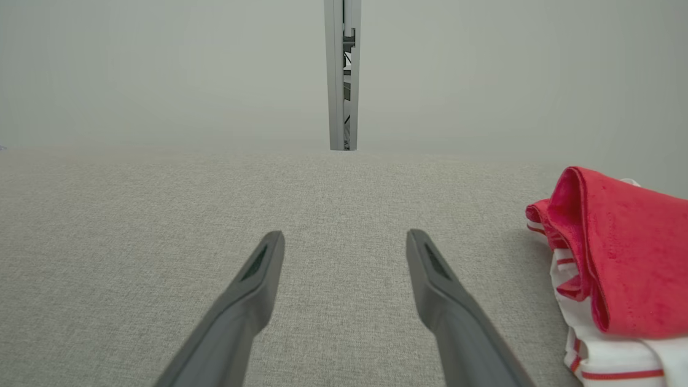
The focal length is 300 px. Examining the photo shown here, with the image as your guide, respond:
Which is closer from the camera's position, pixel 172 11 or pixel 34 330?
pixel 34 330

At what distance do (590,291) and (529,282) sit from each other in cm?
5.2

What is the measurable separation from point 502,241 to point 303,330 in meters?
0.18

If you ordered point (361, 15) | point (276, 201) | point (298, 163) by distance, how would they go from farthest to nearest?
1. point (361, 15)
2. point (298, 163)
3. point (276, 201)

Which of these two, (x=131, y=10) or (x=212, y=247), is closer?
(x=212, y=247)

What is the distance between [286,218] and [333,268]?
80mm

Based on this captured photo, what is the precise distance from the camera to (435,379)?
0.16 m

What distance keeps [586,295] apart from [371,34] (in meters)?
0.59

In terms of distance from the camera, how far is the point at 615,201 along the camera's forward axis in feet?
0.61

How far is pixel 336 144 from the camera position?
28.85 inches

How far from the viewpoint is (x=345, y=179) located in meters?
0.35

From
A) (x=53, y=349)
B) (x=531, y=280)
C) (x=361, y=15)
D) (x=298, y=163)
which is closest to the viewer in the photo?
(x=53, y=349)

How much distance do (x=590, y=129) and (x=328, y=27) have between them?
58.6cm

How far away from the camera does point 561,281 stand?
206 mm

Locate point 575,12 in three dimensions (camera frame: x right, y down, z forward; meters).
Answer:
(0.424, -0.331, 0.559)

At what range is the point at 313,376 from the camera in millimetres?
164

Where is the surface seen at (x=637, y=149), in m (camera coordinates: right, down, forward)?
(0.632, -0.095, 0.643)

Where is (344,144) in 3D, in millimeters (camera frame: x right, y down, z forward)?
(1, -118, 740)

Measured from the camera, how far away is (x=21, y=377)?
16.1cm

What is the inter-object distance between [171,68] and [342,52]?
1.259 feet

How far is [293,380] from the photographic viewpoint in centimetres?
16.2

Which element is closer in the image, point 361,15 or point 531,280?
point 531,280

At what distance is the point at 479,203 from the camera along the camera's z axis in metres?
0.31
